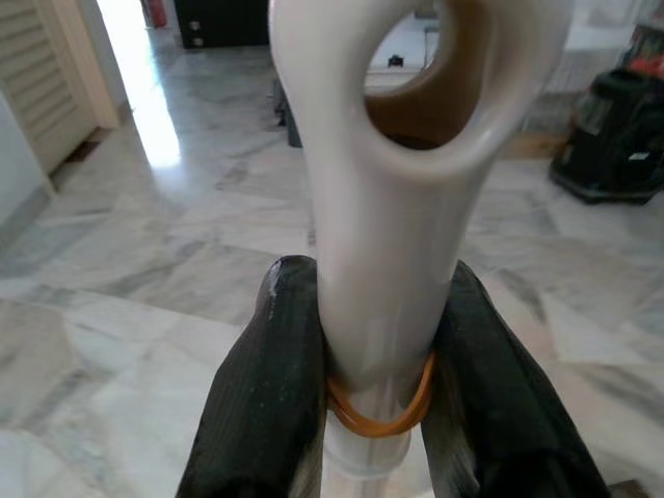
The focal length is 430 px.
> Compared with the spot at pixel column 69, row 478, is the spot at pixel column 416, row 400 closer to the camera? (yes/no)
yes
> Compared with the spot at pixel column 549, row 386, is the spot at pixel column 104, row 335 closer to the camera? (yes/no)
no
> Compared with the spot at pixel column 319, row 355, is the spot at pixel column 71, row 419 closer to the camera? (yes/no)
no
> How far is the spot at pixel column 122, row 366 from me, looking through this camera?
38.3 inches
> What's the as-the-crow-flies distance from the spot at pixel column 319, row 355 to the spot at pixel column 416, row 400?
0.8 inches
